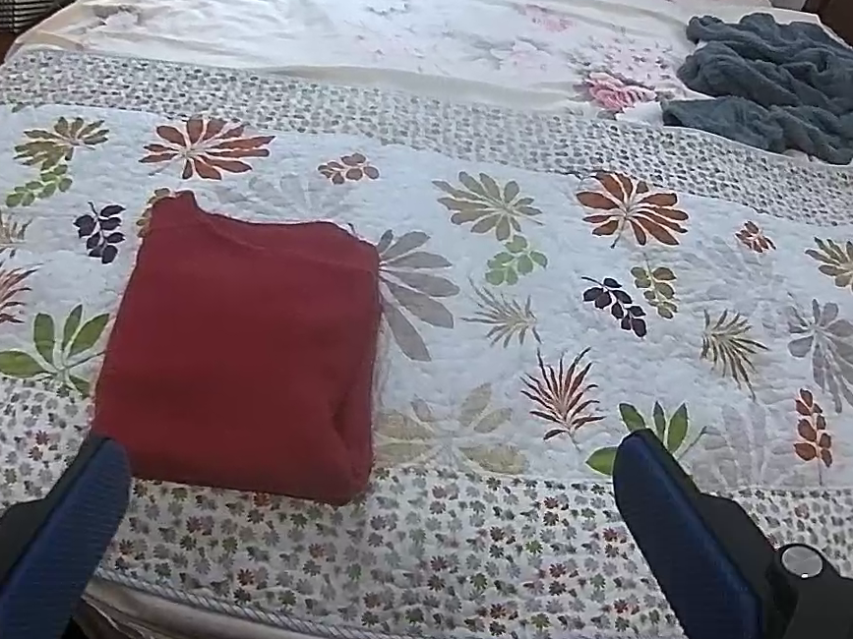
Input: Would someone who claims the dark red garment at (246, 357) lies right of the image centre be mistaken?
Output: yes
Input: Relative to the dark red garment at (246, 357), is the camera's pointing error a leftward one?
Output: no
